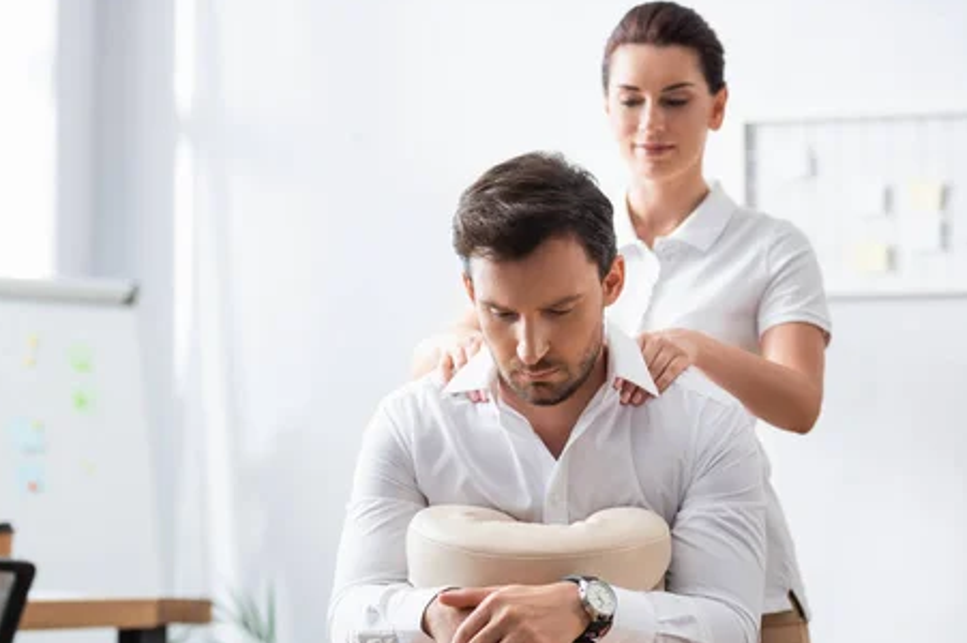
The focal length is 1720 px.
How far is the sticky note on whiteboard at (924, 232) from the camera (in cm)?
402.7
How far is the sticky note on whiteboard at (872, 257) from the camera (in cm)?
405.1
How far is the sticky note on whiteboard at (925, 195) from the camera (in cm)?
402.7
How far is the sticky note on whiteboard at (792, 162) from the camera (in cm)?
409.8
